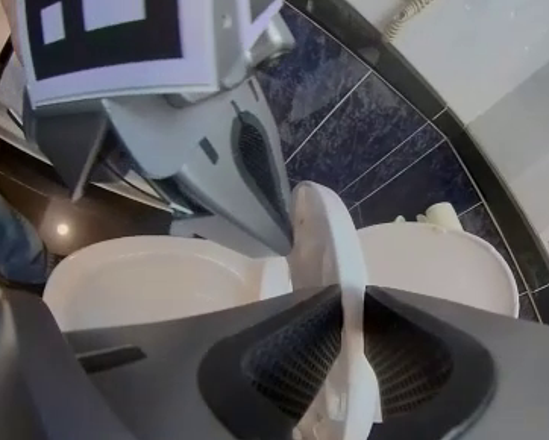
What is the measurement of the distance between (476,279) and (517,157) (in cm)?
34.0

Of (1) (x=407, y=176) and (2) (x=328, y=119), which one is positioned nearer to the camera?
(2) (x=328, y=119)

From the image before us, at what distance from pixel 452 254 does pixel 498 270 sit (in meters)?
0.078

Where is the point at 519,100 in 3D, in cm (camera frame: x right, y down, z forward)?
(58.3, -27.6, 29.6)

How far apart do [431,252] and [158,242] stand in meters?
0.521

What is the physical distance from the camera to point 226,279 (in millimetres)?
536

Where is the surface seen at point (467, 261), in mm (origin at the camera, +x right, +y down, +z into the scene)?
(288, 81, 275)

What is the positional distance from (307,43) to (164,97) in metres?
0.400

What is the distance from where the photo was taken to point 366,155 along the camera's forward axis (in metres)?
0.594

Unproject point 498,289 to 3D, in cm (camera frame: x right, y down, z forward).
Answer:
(30.3, 12.0, 22.8)

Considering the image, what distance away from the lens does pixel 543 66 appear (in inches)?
8.65

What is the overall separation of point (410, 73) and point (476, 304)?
0.461m

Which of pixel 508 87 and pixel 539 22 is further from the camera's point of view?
pixel 508 87

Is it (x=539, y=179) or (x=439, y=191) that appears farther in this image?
(x=439, y=191)

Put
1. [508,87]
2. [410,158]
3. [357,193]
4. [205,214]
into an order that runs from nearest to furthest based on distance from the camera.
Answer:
[205,214] → [508,87] → [410,158] → [357,193]

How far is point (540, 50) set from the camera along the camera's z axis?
197 mm

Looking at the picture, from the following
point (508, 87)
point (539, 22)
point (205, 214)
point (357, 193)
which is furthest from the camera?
point (357, 193)

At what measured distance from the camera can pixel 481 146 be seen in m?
0.400

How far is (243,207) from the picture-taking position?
116 mm

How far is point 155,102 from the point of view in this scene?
0.073 m

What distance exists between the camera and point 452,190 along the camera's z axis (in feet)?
1.547

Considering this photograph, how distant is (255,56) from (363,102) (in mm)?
452

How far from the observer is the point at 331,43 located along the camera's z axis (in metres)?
0.338
